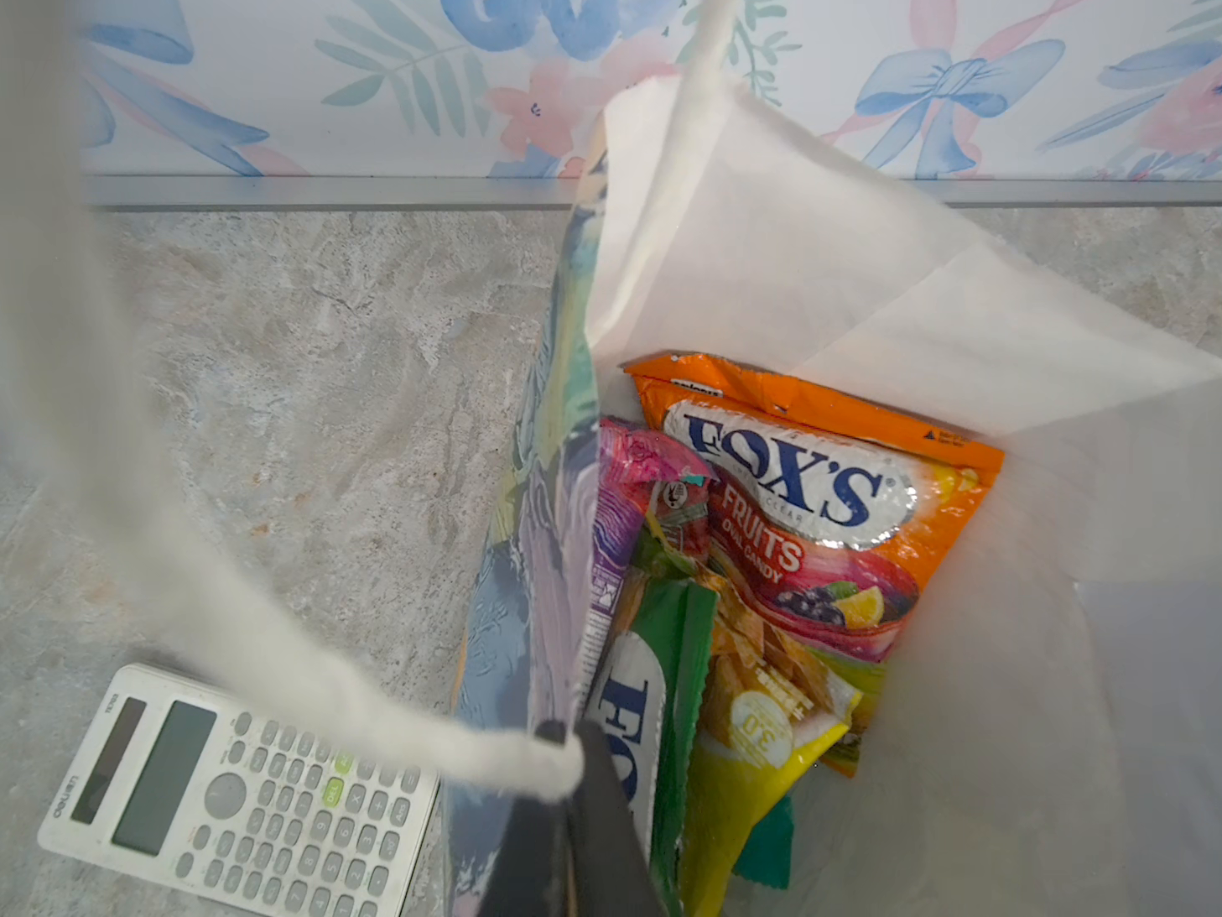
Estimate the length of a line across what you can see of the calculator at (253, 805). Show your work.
True size ~ 16.7 cm
Edge pixels: (77, 751), (416, 855)
Size in the image = sqrt((416 - 77)**2 + (855 - 751)**2) = 355 px
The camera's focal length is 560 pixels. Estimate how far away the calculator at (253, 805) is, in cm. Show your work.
Depth = focal length * true size / size in the image = 560 * 16.7 / 355 = 26.3 cm
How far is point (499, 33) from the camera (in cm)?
33.0
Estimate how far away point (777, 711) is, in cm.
16.6
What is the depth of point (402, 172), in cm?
41.2
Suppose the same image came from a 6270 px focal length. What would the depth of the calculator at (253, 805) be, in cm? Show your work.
Depth = focal length * true size / size in the image = 6270 * 16.7 / 355 = 295.0 cm
